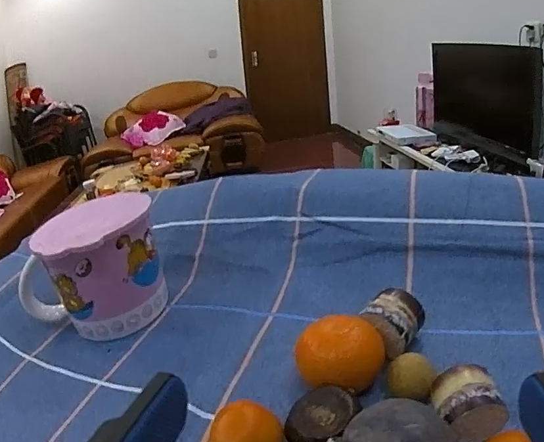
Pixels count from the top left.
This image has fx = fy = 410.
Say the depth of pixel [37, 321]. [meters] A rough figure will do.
Around 0.30 meters.
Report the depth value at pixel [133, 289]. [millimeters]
Looks like 276 millimeters.
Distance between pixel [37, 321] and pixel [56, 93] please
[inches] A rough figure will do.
Roughly 170 inches.
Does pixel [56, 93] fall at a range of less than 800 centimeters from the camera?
yes
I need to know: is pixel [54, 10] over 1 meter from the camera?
yes
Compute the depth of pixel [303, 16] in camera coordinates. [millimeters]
Roughly 3937 millimeters.
